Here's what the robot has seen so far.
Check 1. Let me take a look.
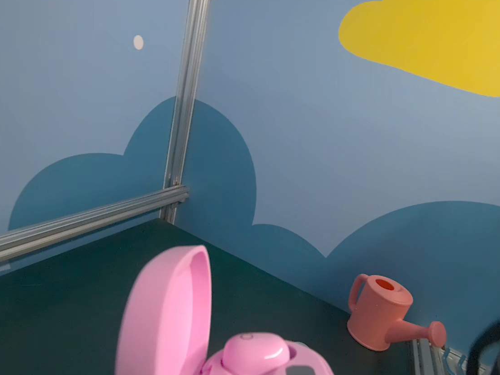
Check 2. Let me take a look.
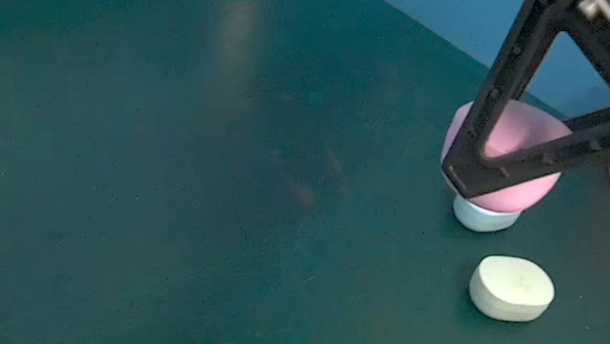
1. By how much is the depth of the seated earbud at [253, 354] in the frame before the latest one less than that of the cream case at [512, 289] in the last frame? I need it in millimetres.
314 mm
